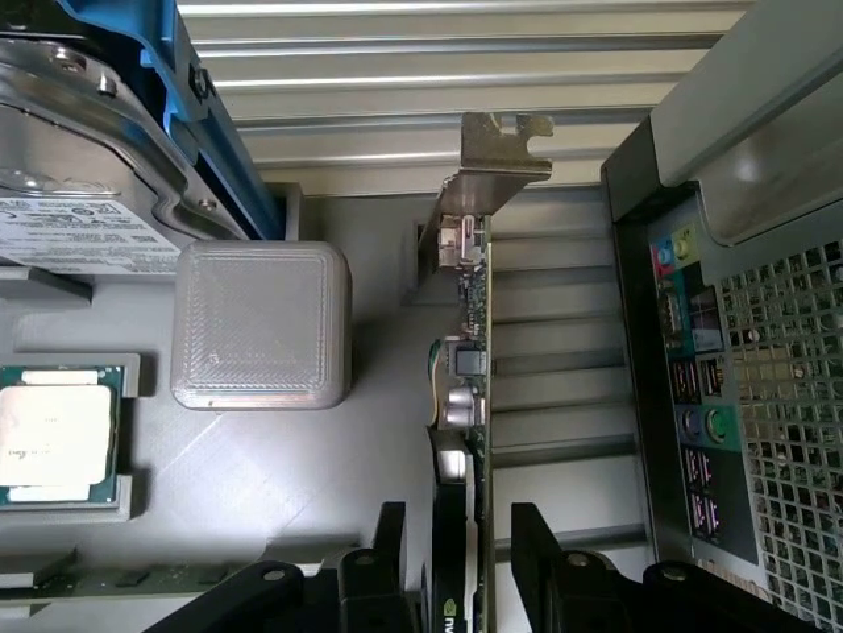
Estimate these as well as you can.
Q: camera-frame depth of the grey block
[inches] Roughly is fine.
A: 3
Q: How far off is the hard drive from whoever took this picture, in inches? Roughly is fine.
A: 4
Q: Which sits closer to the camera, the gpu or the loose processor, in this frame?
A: gpu
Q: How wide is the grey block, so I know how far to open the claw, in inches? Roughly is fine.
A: 1
